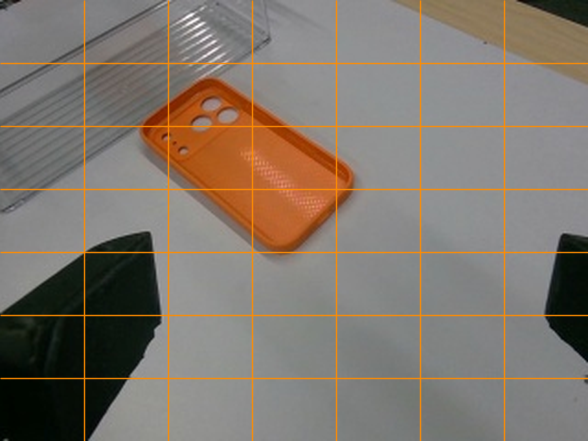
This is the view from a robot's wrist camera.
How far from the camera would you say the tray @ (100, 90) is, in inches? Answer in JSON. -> {"estimate_in": 13.3}
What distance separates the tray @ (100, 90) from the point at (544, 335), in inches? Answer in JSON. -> {"estimate_in": 14.3}
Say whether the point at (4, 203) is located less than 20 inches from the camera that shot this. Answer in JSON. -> {"estimate": true}
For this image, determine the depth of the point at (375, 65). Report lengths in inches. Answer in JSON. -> {"estimate_in": 12.4}
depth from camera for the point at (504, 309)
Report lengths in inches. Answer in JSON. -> {"estimate_in": 8.2}
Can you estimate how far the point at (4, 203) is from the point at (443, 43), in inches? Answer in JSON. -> {"estimate_in": 13.9}
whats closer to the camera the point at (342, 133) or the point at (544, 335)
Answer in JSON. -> {"estimate": "point at (544, 335)"}
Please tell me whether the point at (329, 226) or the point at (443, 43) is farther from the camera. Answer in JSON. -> {"estimate": "point at (443, 43)"}
